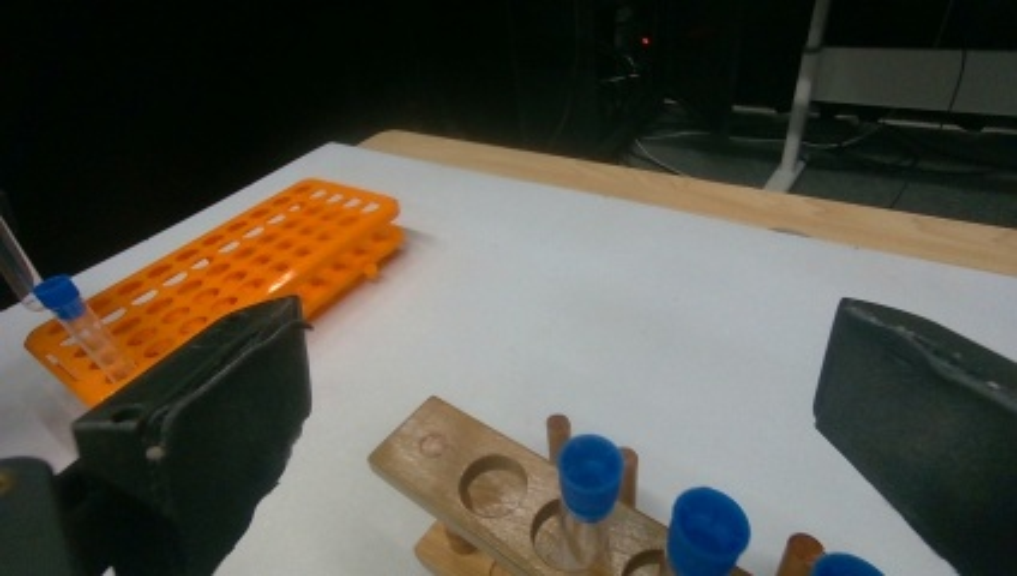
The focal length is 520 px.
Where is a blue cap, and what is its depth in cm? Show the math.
Location: (591, 462)
Edge pixels: (591, 435), (591, 522)
Apparent span = 522 - 435 = 87 px
Physical span ≈ 2.1 cm
Distance = focal length × physical span / apparent span = 520 × 2.1 / 87 = 12.6 cm
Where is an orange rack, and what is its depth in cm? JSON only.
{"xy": [308, 243], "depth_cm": 38.7}
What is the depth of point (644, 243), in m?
0.413
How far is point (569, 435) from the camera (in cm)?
20.5
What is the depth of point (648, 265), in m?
0.392
